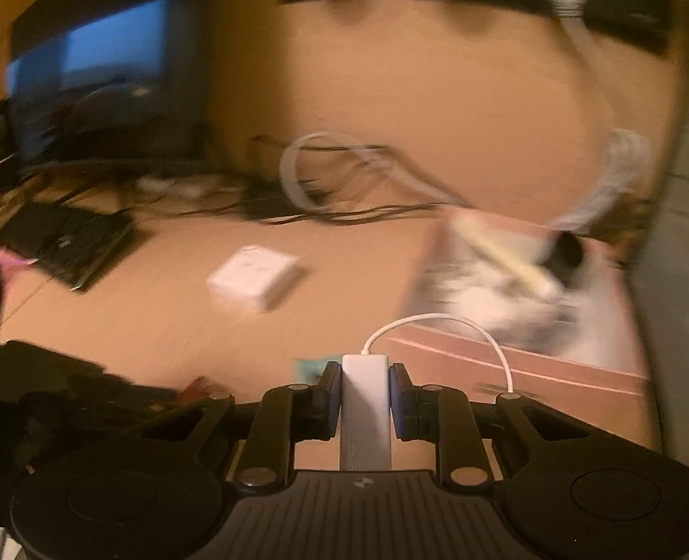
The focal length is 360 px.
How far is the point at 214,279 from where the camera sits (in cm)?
36.0

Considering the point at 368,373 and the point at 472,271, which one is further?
the point at 472,271

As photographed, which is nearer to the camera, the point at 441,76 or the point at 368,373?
the point at 368,373

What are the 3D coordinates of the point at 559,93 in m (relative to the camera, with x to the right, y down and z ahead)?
(0.257, -0.228, 0.334)

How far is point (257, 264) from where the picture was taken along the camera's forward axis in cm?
37.5

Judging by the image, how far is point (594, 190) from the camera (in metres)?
0.374

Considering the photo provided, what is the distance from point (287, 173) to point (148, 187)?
1.098 ft

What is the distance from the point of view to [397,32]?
372mm

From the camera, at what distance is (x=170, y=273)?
0.400 metres

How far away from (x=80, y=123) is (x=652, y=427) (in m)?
0.876

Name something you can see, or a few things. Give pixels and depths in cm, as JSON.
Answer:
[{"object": "pink box", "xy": [528, 370], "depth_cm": 22.1}, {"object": "keyboard", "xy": [65, 245], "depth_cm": 41.2}, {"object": "monitor", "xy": [109, 81], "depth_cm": 39.6}, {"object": "white adapter", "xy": [365, 408], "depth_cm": 11.5}]

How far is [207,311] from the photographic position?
347 millimetres

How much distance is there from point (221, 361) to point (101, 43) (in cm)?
51.6

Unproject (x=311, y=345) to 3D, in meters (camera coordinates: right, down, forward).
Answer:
(-0.029, 0.057, 0.313)

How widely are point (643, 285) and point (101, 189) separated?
93.6 centimetres

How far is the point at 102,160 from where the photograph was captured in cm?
47.7

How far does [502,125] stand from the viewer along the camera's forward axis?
38.8 centimetres

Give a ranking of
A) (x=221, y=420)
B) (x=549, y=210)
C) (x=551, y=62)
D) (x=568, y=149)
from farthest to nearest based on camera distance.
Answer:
(x=549, y=210) > (x=568, y=149) > (x=551, y=62) > (x=221, y=420)
